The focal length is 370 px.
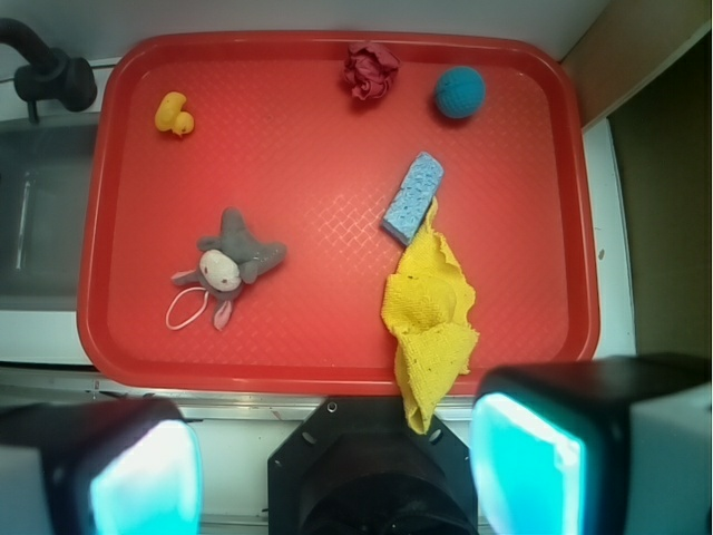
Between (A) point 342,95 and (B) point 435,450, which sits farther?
(A) point 342,95

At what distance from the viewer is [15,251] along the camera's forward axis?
1.007ft

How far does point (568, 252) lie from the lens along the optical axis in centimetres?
30.5

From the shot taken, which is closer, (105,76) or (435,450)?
(435,450)

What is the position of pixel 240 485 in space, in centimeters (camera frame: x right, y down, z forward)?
(-7.9, 17.0, 28.7)

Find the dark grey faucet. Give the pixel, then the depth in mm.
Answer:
(44, 73), 284 mm

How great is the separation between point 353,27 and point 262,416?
1.113 feet

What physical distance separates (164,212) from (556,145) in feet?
1.14

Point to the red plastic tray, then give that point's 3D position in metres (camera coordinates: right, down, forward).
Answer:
(334, 369), at (-0.003, 0.076, 0.291)

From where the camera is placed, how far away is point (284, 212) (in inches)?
12.08

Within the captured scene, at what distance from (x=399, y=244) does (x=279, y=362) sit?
0.450 ft

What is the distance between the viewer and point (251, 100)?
31.8 centimetres

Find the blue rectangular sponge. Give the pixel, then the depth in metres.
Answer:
(413,197), 0.289 metres

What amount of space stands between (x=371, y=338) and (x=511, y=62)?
27.8 cm

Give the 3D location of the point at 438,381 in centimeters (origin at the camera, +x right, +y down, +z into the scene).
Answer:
(6.9, 7.5, 25.4)

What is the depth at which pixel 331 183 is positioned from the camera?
1.017 feet

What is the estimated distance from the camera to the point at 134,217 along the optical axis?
306mm

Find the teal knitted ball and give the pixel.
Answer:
(459, 91)

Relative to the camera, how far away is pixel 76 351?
29.8cm

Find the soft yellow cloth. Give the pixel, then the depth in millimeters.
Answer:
[429, 317], 278 millimeters

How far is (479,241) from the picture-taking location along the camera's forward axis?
307 millimetres

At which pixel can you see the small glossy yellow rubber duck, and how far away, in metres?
(172,114), 0.294 metres
